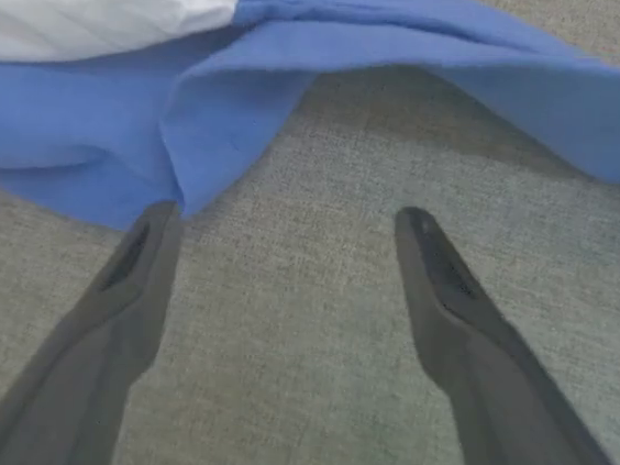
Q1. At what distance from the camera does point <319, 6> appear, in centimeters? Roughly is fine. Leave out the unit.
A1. 12

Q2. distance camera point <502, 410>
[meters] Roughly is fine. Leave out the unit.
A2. 0.08

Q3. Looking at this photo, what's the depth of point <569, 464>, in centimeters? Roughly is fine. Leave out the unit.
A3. 7

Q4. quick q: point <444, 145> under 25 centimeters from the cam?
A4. Yes

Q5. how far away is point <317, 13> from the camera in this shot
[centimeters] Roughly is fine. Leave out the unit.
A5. 12

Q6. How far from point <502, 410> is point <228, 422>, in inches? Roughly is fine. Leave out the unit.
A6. 3

